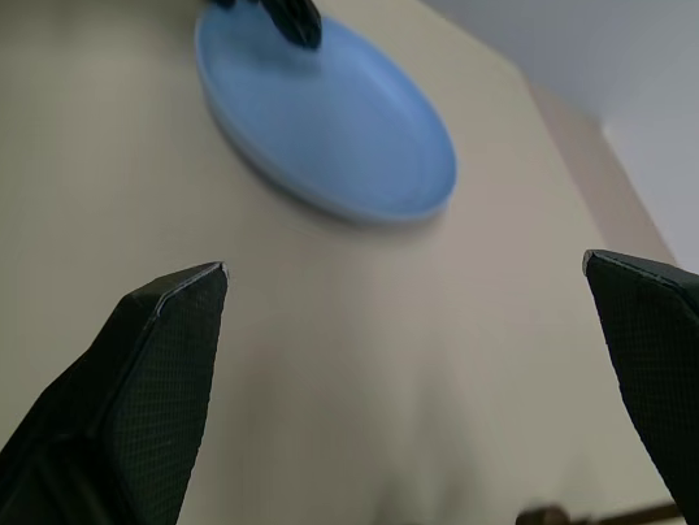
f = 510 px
the spot at pixel (380, 134) depth from viewpoint ... 36 centimetres
real distance the spot at pixel (295, 202) to the spot at pixel (226, 118) ... 6 centimetres
the spot at pixel (295, 202) distance from viewpoint ... 28 centimetres
the spot at pixel (189, 31) distance from lens ... 30 centimetres
